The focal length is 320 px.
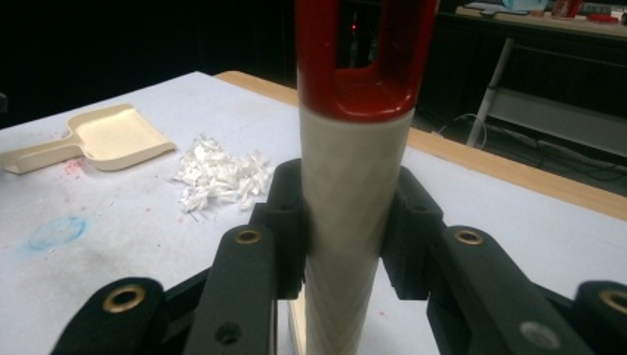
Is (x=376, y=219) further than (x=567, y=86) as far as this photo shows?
No

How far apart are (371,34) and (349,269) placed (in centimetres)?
201.2

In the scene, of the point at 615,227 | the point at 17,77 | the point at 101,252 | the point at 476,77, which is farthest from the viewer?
the point at 476,77

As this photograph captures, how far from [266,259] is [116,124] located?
21.50 inches

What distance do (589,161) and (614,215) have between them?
1.665m

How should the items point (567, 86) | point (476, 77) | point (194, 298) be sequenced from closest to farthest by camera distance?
point (194, 298) → point (567, 86) → point (476, 77)

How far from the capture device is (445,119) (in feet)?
5.932

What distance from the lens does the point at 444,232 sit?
73 millimetres

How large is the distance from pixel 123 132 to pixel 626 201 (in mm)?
705

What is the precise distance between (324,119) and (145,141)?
18.72 inches

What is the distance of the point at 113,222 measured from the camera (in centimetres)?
33.7

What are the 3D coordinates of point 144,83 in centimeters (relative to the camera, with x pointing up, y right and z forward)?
(37.3, -67.1, 127.2)

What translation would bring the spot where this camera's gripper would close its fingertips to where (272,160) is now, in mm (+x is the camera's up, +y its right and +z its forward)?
(29, -63, 326)

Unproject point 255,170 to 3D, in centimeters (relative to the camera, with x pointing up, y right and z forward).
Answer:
(0.8, -7.5, 41.8)

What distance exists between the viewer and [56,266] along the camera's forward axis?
29.1 centimetres

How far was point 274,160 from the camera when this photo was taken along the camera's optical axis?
1.438ft

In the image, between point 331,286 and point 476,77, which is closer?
point 331,286

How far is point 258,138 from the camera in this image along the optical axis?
1.594 feet

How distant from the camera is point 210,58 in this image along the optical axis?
1.472 metres

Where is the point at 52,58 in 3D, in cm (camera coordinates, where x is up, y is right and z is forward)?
(37.8, -82.8, 101.5)

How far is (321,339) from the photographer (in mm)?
124

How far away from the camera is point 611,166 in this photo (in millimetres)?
1611

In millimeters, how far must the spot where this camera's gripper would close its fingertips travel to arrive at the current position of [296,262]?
37

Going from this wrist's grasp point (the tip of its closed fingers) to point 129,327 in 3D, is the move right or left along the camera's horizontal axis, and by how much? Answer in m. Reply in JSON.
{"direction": "left", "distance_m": 0.039}

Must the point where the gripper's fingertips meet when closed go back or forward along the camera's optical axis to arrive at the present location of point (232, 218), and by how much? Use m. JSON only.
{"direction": "forward", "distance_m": 0.234}

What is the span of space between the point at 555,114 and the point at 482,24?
757mm

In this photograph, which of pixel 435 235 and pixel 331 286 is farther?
pixel 331 286
